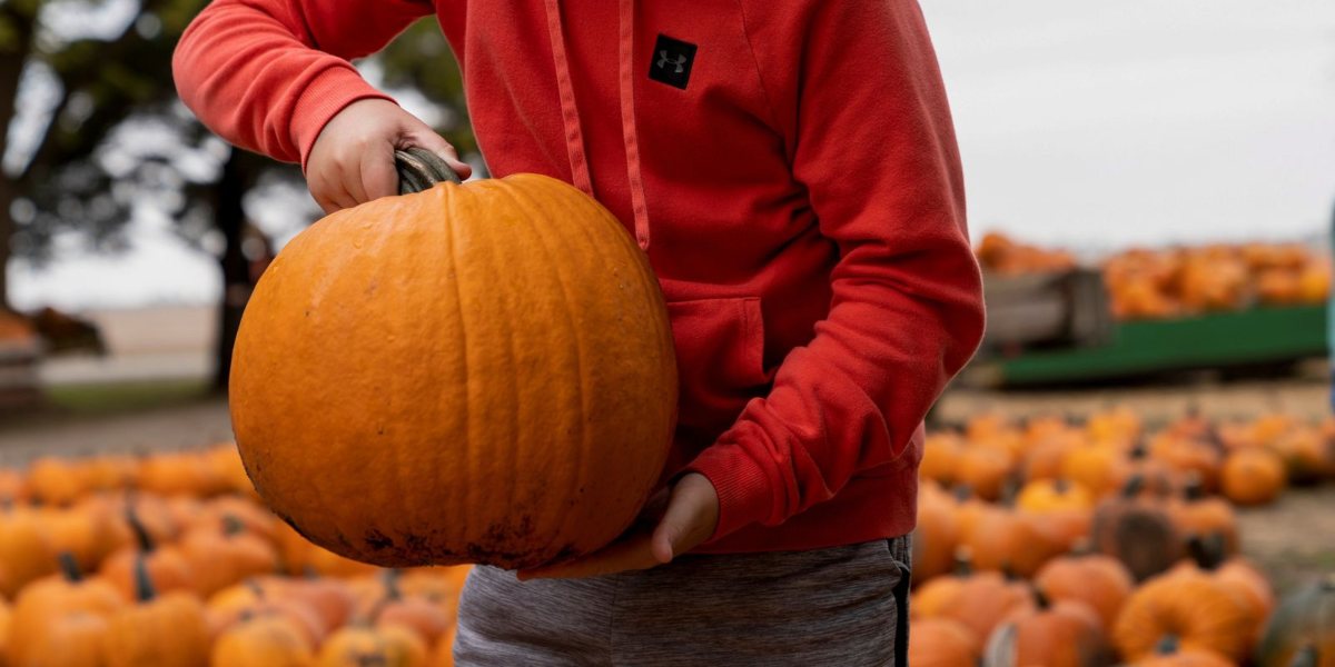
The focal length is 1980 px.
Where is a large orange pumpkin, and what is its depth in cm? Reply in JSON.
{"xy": [460, 375], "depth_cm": 136.8}
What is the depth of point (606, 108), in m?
1.545
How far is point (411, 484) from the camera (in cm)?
136.5
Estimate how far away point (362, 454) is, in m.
1.359
